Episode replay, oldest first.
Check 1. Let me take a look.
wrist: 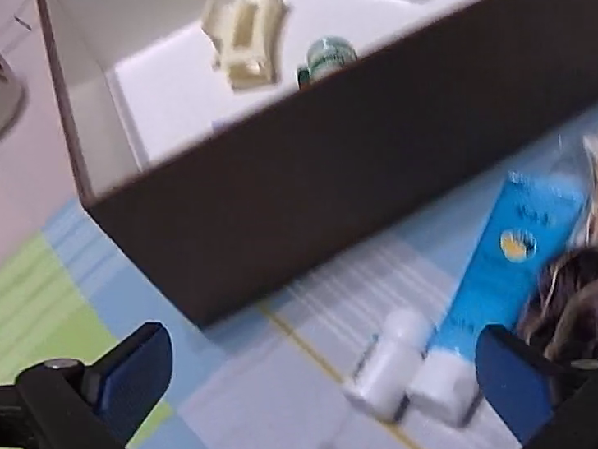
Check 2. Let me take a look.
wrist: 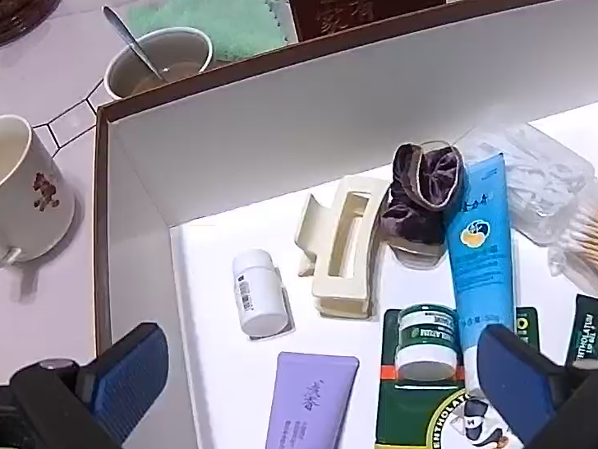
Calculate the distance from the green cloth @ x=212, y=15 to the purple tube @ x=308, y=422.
About 37.8 cm

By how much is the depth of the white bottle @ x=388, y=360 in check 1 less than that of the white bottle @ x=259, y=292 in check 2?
8.6 cm

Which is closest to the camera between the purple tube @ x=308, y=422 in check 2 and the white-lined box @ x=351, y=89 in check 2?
The purple tube

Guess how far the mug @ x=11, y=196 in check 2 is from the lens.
About 37.2 cm

